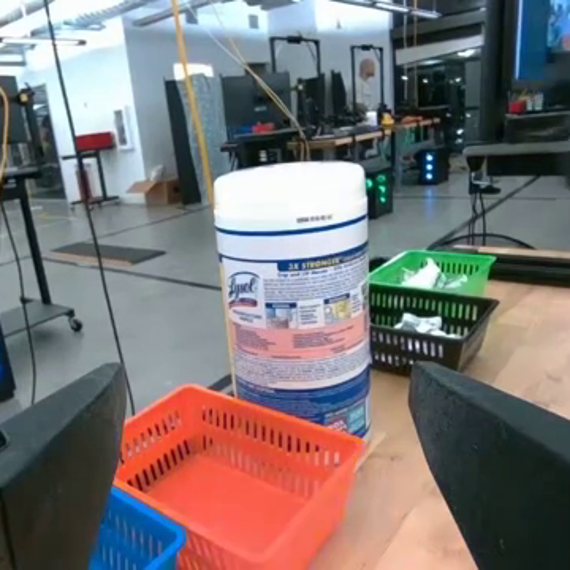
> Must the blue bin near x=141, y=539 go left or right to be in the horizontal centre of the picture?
right
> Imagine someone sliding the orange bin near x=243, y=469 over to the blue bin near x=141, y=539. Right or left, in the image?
left
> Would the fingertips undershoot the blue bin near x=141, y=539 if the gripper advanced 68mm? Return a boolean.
true
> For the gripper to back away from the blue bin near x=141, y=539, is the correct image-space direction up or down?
up
